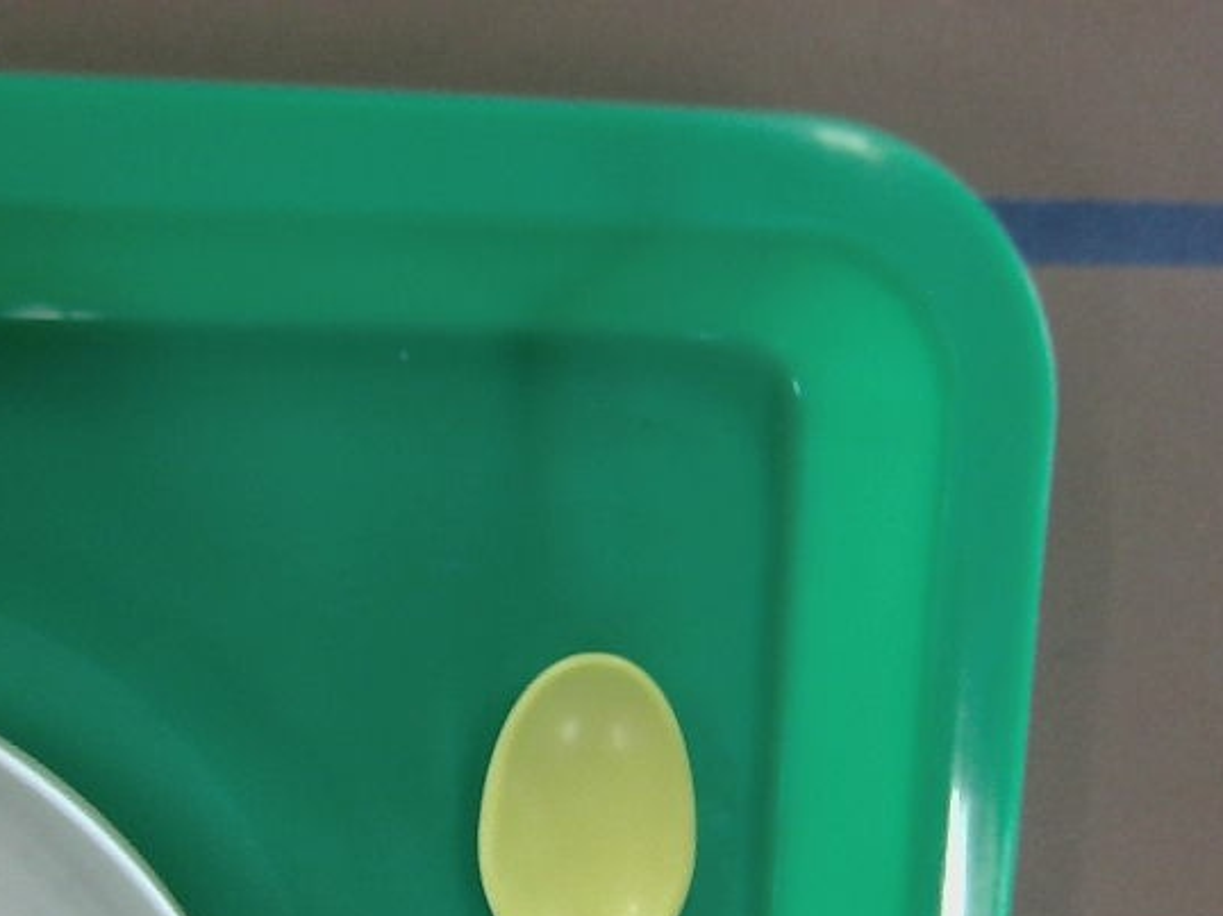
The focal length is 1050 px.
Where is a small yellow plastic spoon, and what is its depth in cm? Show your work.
Pixel: (587, 828)
Edges: (483, 872), (692, 872)
Size in the image = 692 - 483 = 209 px
True size ≈ 3.4 cm
Distance from the camera = focal length · true size / size in the image = 1050 · 3.4 / 209 = 17.1 cm
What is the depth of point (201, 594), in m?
0.169
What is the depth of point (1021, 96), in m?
0.174
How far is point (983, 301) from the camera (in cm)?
14.9
